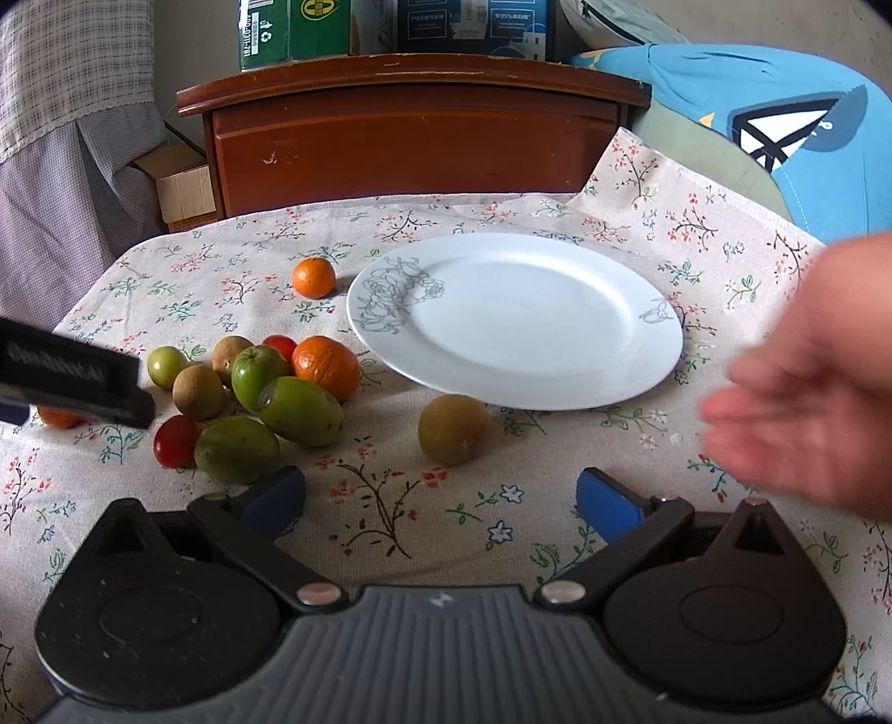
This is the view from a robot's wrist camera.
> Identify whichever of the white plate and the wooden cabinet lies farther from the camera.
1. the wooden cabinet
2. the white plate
1
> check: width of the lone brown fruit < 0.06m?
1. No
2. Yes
2
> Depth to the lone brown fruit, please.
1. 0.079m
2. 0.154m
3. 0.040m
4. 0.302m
2
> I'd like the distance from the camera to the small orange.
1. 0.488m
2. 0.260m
2
